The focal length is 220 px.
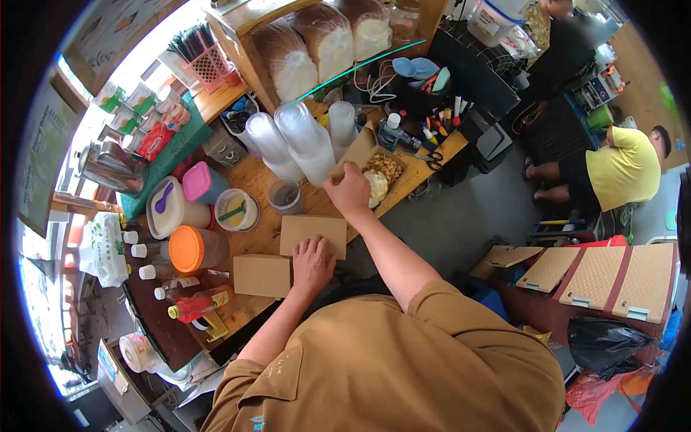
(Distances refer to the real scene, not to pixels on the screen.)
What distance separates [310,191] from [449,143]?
1.621ft

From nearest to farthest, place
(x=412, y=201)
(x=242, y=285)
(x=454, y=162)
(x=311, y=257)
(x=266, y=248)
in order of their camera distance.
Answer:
(x=311, y=257), (x=242, y=285), (x=266, y=248), (x=454, y=162), (x=412, y=201)

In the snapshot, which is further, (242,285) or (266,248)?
(266,248)

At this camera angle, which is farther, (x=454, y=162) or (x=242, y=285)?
(x=454, y=162)

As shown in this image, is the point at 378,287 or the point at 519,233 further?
the point at 519,233

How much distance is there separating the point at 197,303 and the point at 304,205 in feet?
1.41

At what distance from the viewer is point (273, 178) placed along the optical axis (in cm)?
65.1

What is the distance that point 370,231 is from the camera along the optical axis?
46.1 cm

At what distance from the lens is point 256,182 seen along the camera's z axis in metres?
0.65

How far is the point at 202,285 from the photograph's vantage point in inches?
24.00

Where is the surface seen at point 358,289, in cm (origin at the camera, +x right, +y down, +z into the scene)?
(0.4, 19.1, 62.2)

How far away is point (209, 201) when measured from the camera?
0.63 meters

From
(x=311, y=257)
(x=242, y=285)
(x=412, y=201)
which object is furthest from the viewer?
(x=412, y=201)

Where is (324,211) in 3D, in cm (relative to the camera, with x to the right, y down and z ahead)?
(-9.5, -3.4, 63.8)

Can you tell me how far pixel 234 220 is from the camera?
23.25 inches

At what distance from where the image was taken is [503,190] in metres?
1.54

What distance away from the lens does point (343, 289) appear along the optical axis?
0.62m

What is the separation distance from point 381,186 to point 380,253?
0.25 metres

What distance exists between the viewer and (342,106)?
435 mm

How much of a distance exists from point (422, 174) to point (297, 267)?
46.7 cm

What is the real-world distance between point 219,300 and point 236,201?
29.9 centimetres

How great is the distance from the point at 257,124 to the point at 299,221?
0.967 ft

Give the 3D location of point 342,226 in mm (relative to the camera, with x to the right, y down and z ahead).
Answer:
(-38, 10, 596)
